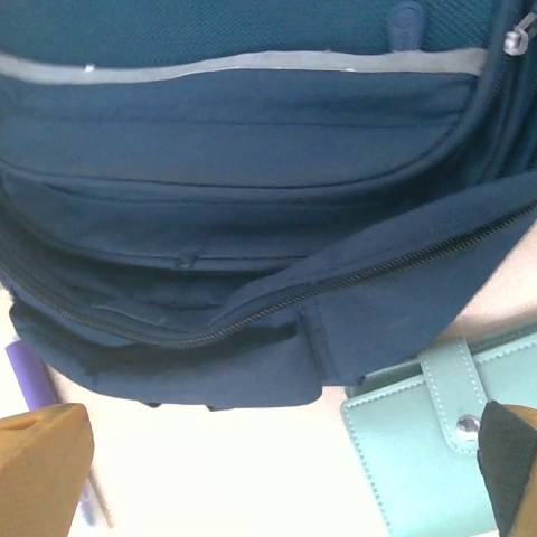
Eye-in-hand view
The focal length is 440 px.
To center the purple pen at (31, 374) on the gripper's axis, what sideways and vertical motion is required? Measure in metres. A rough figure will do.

left by 0.16 metres; down by 0.11 metres

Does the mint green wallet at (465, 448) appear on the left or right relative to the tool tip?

right

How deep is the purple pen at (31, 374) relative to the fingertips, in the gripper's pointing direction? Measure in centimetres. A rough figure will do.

around 14 centimetres

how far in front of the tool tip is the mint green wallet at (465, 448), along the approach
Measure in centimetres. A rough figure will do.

around 7 centimetres

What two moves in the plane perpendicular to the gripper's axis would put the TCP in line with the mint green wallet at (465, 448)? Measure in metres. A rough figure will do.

right by 0.08 metres; down by 0.08 metres

